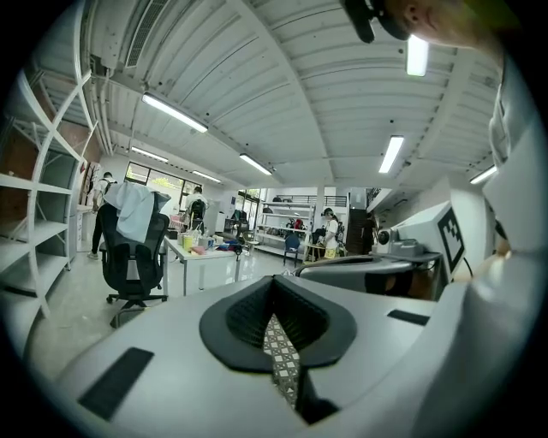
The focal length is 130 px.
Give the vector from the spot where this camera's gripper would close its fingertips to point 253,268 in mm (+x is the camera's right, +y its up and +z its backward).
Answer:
(-424, -1197, -2739)

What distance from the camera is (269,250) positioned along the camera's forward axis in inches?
171.82

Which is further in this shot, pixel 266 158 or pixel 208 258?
pixel 266 158

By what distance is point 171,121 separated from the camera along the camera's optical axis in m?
1.984

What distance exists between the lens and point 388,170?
206.3 centimetres

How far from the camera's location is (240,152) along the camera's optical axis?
2986mm

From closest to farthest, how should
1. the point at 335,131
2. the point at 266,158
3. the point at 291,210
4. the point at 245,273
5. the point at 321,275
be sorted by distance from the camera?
the point at 321,275, the point at 335,131, the point at 245,273, the point at 266,158, the point at 291,210

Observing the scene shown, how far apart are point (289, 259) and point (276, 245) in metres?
0.977

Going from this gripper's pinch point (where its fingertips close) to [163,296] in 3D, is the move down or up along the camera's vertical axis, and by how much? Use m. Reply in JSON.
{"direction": "down", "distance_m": 0.829}

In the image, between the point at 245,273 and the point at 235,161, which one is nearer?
the point at 245,273

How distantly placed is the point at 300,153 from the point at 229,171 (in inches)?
107.48

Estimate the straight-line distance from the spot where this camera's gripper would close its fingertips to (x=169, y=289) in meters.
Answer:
2.054

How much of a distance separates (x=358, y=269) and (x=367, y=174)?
14.322 feet

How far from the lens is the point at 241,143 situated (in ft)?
9.304

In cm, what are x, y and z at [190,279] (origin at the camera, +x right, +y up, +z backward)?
(-56.2, -45.0, -75.2)

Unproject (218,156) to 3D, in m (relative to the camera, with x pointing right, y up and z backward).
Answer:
(-1.600, 1.744, -3.553)

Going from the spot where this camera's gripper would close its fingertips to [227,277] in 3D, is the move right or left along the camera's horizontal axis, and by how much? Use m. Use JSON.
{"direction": "left", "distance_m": 0.804}

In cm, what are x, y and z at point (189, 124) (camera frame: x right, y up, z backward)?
(-138.3, 152.3, -169.3)

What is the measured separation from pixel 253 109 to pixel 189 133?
1.754 metres

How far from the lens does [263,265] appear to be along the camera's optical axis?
3123 millimetres

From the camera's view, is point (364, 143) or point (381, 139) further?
point (364, 143)

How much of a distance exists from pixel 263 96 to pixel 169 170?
459.4cm

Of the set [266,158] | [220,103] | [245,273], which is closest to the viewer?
[220,103]

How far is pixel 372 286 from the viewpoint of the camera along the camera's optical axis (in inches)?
3.39

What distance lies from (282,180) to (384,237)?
4.805 meters

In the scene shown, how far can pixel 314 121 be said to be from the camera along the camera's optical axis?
5.540 feet

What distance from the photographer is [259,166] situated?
3206 mm
